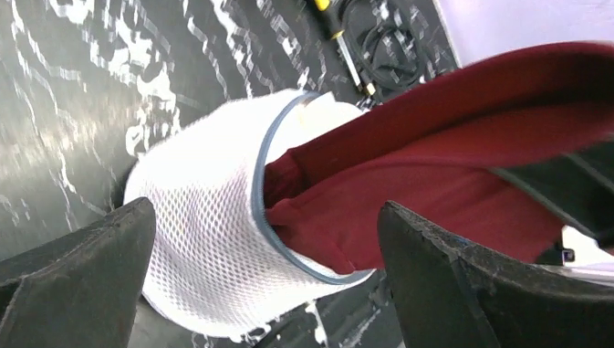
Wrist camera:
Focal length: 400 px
In this image, the depth of the spot at column 146, row 226 is roughly 0.134 metres.
Seen from the camera, of the spot at column 449, row 269 and the spot at column 535, row 169 the further one is the spot at column 535, row 169.
In terms of distance to the camera, between the spot at column 543, row 130 and the spot at column 265, row 16 the larger belongs to the spot at column 265, row 16.
